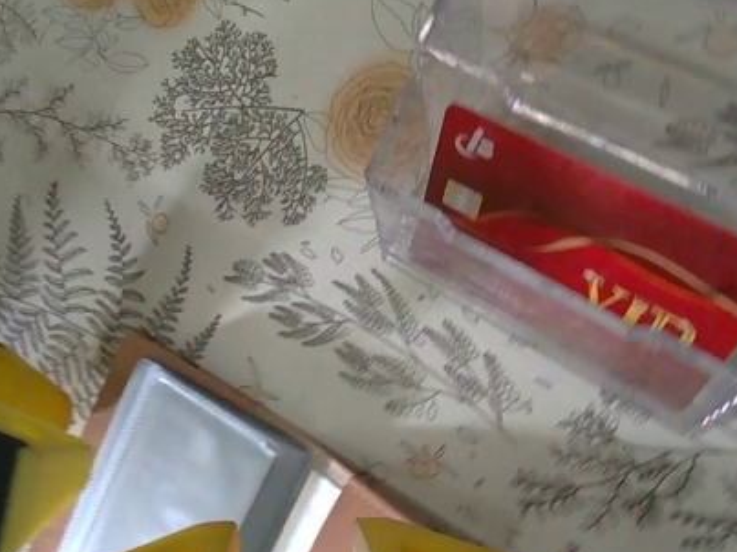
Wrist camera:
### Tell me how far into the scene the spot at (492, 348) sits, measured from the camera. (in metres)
0.220 m from the camera.

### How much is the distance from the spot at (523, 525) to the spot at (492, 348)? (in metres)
Best guess: 0.052 m.

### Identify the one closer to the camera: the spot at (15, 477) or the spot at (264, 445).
Looks like the spot at (15, 477).

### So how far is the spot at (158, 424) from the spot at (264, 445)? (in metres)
approx 0.041 m

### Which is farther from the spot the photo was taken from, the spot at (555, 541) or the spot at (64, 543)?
It would be the spot at (64, 543).

